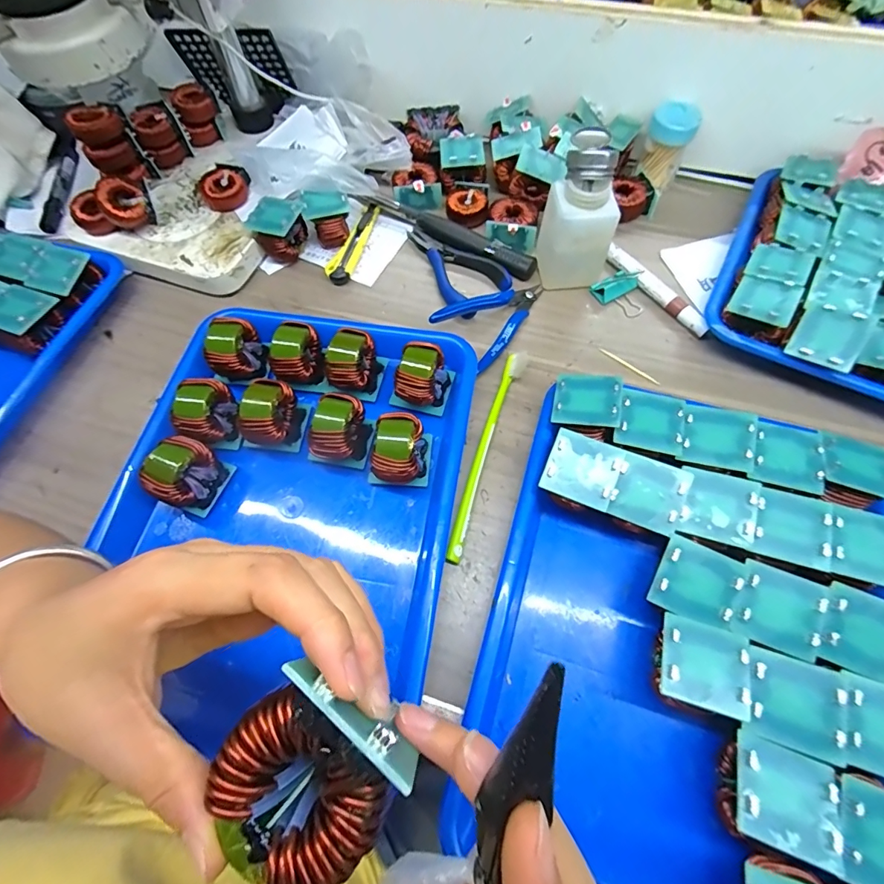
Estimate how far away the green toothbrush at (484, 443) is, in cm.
35.3
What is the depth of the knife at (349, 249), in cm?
45.4
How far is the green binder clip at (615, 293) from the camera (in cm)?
41.6
